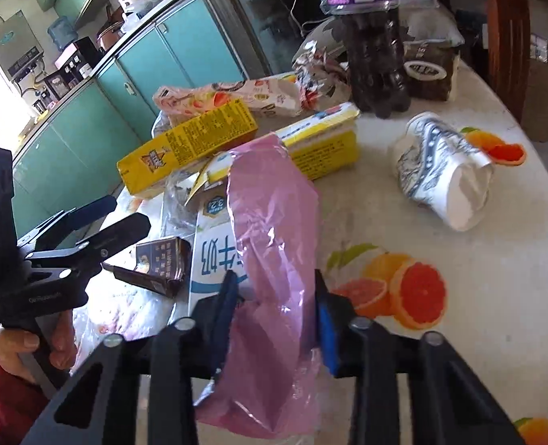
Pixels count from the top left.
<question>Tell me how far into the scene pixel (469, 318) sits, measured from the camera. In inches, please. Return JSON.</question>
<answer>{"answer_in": 4.0}</answer>
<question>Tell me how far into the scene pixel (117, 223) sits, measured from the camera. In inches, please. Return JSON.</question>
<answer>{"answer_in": 5.2}</answer>
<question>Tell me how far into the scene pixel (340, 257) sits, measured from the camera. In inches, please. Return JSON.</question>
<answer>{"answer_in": 6.1}</answer>
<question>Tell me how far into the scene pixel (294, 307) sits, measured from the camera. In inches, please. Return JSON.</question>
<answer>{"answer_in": 3.9}</answer>
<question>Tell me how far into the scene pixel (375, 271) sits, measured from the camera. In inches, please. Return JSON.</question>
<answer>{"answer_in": 5.6}</answer>
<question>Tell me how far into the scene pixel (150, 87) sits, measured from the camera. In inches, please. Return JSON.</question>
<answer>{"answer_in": 40.0}</answer>
